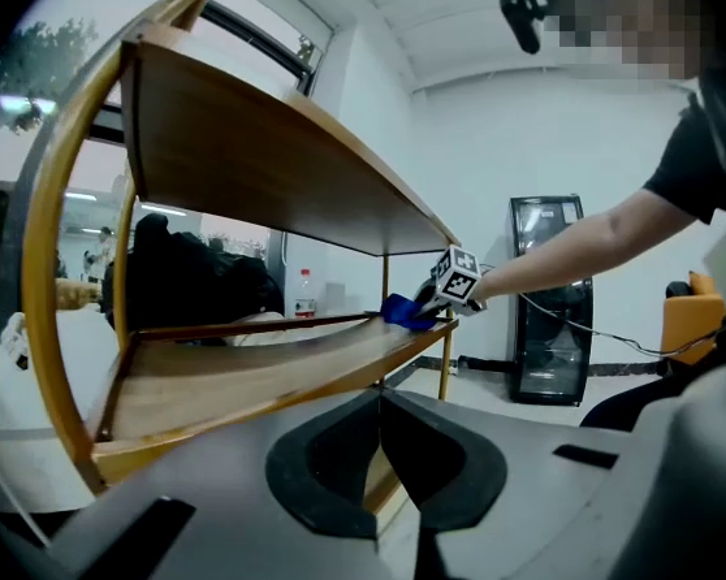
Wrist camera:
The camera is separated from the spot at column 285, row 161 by seventeen centimetres.
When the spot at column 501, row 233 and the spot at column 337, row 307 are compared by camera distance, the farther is the spot at column 501, row 233.
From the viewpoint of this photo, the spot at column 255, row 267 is fifty centimetres away.
